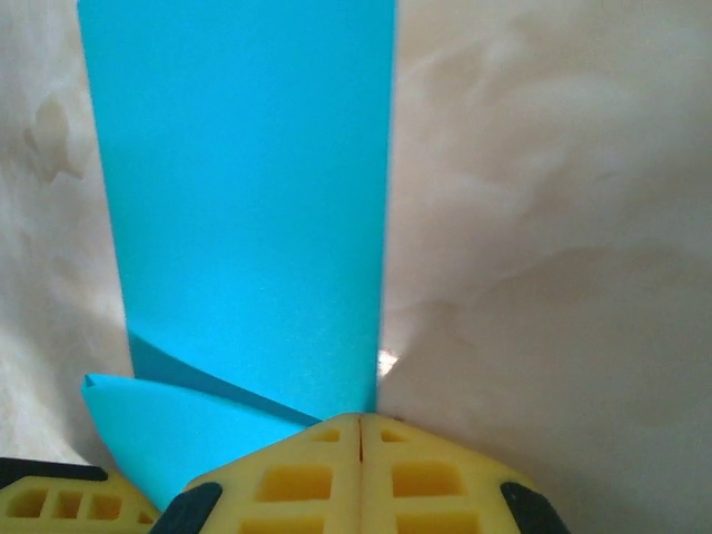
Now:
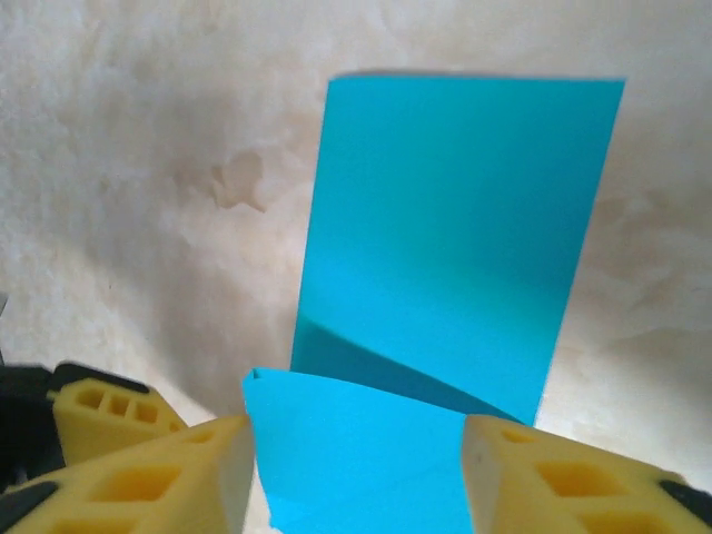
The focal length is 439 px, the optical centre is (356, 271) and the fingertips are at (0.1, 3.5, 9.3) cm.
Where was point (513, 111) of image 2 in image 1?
out of view
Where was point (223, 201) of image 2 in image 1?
[43, 174]
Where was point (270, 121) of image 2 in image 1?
[57, 52]
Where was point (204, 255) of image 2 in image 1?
[44, 245]
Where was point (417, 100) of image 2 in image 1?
out of view
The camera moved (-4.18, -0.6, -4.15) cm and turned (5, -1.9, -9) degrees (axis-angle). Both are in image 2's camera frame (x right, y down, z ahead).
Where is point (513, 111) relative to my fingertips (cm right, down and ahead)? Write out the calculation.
Same point in image 1: out of view, so can't triangulate
Depth by eye ≈ 12.4 cm
Right of the camera = (x − centre x) × depth / focal length = (513 − 356) × 12.4 / 439 = 4.4 cm
Down from the camera = (y − centre y) × depth / focal length = (111 − 271) × 12.4 / 439 = -4.5 cm
Offset = (right, down, depth) − fingertips = (4.4, -4.5, 12.4) − (0.1, 3.5, 9.3) = (4.3, -8.0, 3.1) cm
Between the fingers? no
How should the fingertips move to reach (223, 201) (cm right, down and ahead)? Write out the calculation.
Same point in image 1: (43, 174)
Lens distortion: small
Corrected for the turn = (43, 174) rotated by (-5, 1.9, 9) degrees = (85, 171)
Parallax in x = 85 − 223 = -138 px
Pixels from centre = 85 − 356 = -271 px
Depth = (focal length × move right − pixels from centre × move ahead) / parallax = (439 × (-4.18) − (-271) × (-4.15)) / (-138) = (-1835.02 − 1124.65) / (-138) = -2959.67 / (-138) = 21.4 cm
Right of the camera = (x − centre x) × depth / focal length = (223 − 356) × 21.4 / 439 = -6.5 cm
Down from the camera = (y − centre y) × depth / focal length = (201 − 271) × 21.4 / 439 = -3.4 cm
Offset = (right, down, depth) − fingertips = (-6.5, -3.4, 21.4) − (0.1, 3.5, 9.3) = (-6.6, -6.9, 12.1) cm
Between the fingers? no
